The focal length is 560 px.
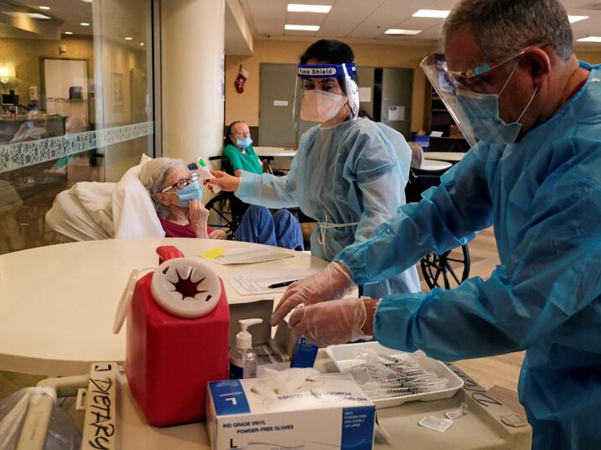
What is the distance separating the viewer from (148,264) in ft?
5.73

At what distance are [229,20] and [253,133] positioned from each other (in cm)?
438

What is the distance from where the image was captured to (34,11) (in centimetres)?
249

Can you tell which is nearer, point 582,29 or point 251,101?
point 582,29

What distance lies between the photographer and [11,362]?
1145mm

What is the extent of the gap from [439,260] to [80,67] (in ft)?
9.15

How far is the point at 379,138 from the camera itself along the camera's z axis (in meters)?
1.80

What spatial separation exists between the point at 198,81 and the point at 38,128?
2.26 m

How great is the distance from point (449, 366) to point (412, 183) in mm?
3212

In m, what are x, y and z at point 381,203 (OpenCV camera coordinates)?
(0.25, -0.06, 1.71)

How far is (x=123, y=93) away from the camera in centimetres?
391

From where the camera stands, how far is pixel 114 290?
1.53 m

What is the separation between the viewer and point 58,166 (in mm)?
2842

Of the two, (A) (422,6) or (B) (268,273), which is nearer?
(B) (268,273)

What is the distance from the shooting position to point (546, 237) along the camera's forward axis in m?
0.79

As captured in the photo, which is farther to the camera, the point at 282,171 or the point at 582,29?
the point at 582,29

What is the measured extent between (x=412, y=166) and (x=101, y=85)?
7.66 ft

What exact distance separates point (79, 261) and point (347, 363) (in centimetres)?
108

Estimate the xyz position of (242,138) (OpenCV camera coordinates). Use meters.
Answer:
(-0.57, -0.85, 5.47)

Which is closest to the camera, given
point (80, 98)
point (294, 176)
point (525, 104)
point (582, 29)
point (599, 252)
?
point (599, 252)

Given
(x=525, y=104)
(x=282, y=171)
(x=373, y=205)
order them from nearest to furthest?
(x=525, y=104), (x=373, y=205), (x=282, y=171)

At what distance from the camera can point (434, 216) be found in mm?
1277

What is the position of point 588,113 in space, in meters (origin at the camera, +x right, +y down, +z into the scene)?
(0.45, -0.17, 0.86)
